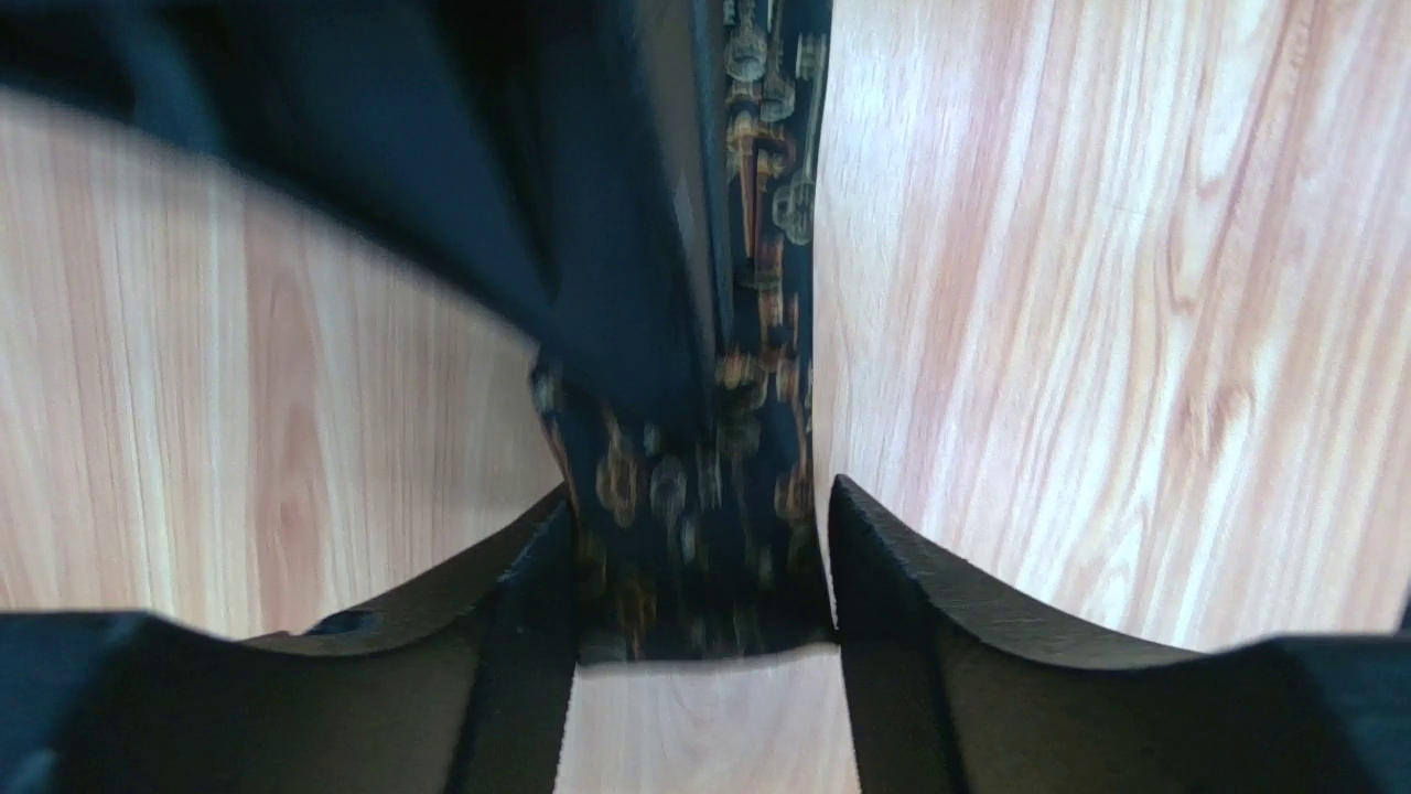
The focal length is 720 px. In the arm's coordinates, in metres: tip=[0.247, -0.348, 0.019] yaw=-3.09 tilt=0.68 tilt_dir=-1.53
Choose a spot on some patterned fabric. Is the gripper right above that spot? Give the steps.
Patterned fabric: pixel (702, 588)
Spot straight below the gripper: (711, 495)
Error right in the picture ≈ -0.002 m
Error up in the picture ≈ -0.011 m
Picture right, in the arm's axes = (cos(yaw), sin(yaw)) = (cos(-3.09), sin(-3.09)) = (-0.999, -0.052)
Picture up, in the arm's axes = (-sin(yaw), cos(yaw)) = (0.052, -0.999)
Move = error right * picture right + error up * picture up = -0.002 * (-0.999, -0.052) + (-0.011) * (0.052, -0.999) = (0.001, 0.011) m
Goal = tip + move = (0.247, -0.348) + (0.001, 0.011) = (0.248, -0.337) m
Distance to move = sqrt(0.001^2 + 0.011^2) = 0.011 m
Lined up (within 0.02 m)? 0.011 < 0.02, so yes
